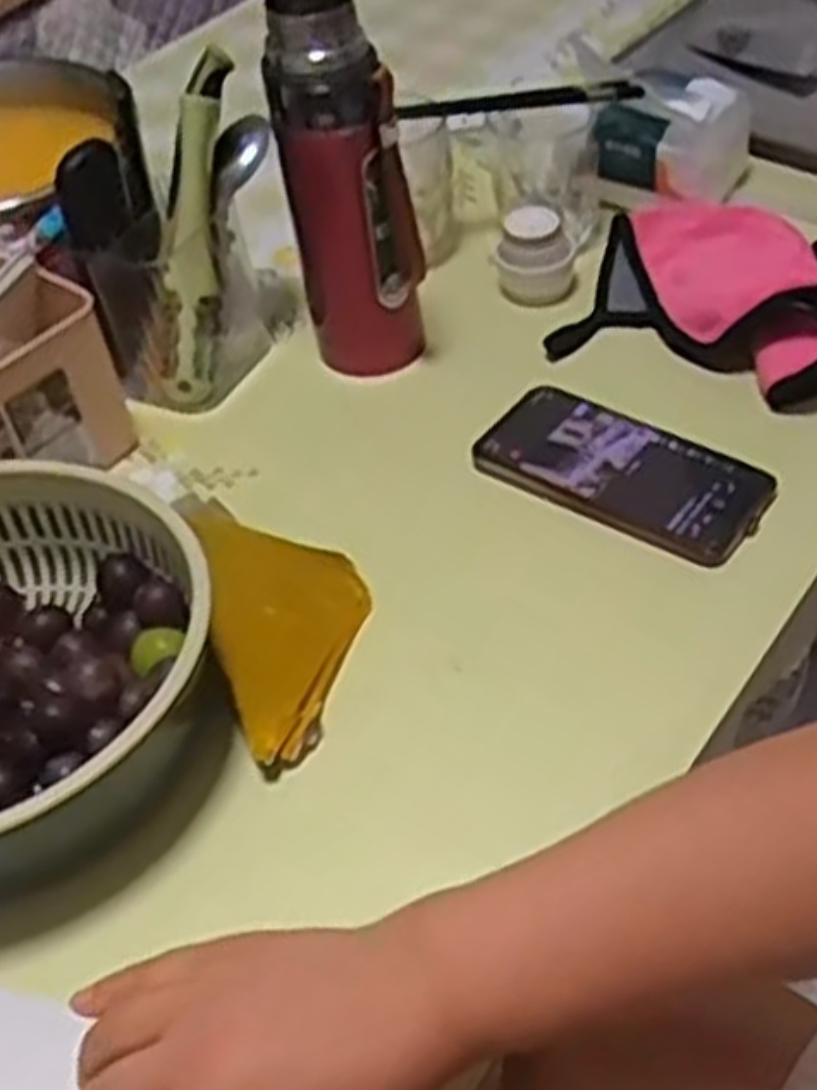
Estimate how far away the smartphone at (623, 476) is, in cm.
69.1
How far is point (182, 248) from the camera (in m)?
0.68
